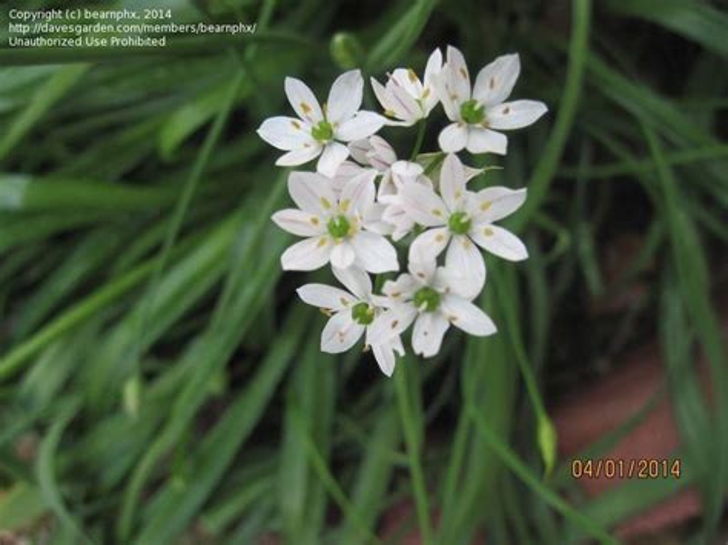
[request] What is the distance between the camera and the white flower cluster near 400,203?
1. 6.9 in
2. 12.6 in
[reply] 1
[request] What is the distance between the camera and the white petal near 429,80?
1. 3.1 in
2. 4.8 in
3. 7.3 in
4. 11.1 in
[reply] 3
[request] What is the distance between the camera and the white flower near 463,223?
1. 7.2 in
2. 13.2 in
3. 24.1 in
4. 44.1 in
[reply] 1
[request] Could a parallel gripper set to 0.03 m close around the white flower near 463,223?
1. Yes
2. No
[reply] 1
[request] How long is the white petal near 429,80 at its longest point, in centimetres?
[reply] 1.0 cm
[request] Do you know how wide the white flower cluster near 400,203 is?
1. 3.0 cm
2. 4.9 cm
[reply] 2
